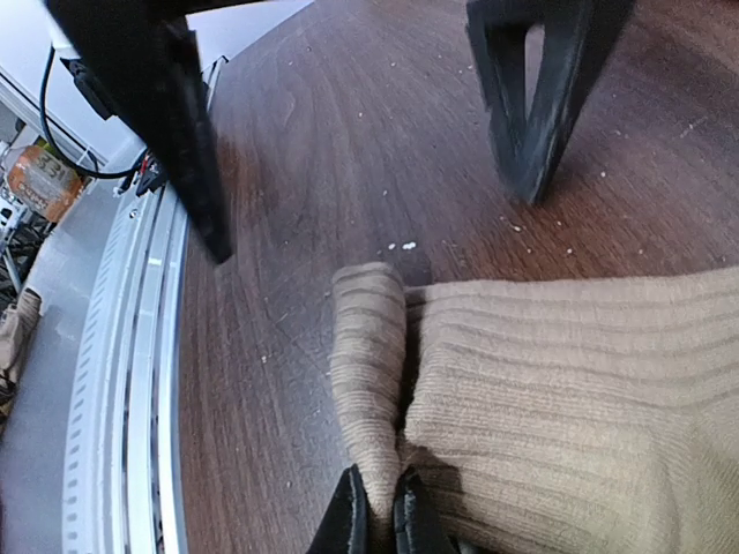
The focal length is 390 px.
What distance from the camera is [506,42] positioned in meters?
0.114

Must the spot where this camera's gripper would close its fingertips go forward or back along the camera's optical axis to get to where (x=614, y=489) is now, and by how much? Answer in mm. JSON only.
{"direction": "back", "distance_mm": 23}

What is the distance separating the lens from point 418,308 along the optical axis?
4.74 inches

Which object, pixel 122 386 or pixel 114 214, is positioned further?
pixel 114 214

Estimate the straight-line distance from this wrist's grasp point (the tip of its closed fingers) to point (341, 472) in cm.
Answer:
1.9

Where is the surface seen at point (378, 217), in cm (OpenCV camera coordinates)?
(0.1, -2.2, 15.3)

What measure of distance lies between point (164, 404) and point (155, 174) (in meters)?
0.239

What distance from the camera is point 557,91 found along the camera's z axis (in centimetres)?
8.9

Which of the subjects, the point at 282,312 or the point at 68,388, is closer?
the point at 282,312

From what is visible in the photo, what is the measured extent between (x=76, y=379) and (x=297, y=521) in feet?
0.734

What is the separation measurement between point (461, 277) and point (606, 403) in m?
0.059

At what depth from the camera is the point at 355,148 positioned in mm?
187

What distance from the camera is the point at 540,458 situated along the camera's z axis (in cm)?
8.1

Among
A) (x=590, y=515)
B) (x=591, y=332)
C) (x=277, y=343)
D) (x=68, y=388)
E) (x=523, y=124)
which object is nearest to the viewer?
(x=590, y=515)

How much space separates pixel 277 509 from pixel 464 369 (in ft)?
0.247

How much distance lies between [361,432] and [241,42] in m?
0.626

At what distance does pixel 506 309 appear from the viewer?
4.22 inches

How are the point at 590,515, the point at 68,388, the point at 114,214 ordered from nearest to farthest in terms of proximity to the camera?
1. the point at 590,515
2. the point at 68,388
3. the point at 114,214

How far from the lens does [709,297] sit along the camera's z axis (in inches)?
3.01

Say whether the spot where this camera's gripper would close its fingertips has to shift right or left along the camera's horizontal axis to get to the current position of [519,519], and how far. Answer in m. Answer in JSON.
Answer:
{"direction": "right", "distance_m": 0.032}

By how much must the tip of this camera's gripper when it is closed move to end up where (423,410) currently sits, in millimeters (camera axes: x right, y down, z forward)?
(11, -19, 5)

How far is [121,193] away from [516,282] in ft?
1.446

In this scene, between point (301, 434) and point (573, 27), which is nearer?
point (573, 27)

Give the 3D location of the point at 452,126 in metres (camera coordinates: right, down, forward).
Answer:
(0.033, -0.064, 0.160)

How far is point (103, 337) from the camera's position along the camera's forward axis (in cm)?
22.4

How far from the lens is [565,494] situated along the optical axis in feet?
0.242

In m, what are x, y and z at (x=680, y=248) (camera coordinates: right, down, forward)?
(0.087, -0.007, 0.088)
